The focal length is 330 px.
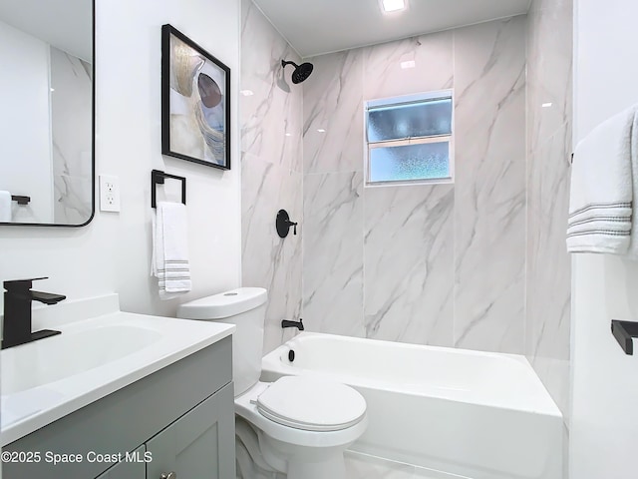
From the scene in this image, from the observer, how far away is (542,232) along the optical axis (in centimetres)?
174

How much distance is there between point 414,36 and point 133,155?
2.04m

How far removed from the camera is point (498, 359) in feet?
6.85

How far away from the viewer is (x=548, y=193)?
5.32 ft

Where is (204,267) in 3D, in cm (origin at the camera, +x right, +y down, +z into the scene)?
(-56, 14, 162)

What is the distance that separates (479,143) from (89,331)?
2320 millimetres

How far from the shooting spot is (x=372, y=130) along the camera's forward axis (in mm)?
2502

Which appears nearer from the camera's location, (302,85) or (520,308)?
(520,308)

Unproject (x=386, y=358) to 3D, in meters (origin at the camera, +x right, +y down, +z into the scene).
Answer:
(0.47, 0.83, 2.33)

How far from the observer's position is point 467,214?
2.25 meters

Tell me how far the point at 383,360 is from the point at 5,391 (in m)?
2.04

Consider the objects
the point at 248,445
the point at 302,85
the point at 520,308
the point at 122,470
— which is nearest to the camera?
the point at 122,470

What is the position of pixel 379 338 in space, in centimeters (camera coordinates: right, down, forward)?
(44, 73, 245)

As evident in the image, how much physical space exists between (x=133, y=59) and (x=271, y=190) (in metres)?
1.10

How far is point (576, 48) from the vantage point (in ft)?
4.11

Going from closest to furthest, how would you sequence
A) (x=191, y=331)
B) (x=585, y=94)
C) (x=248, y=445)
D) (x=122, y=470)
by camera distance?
1. (x=122, y=470)
2. (x=191, y=331)
3. (x=585, y=94)
4. (x=248, y=445)

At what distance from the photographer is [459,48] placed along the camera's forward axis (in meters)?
2.23

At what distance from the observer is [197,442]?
2.96ft

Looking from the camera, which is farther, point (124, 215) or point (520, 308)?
point (520, 308)

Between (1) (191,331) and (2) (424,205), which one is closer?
(1) (191,331)

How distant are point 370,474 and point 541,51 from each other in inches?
91.8

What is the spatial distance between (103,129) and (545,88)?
1986mm

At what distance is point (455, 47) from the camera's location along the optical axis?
2234mm
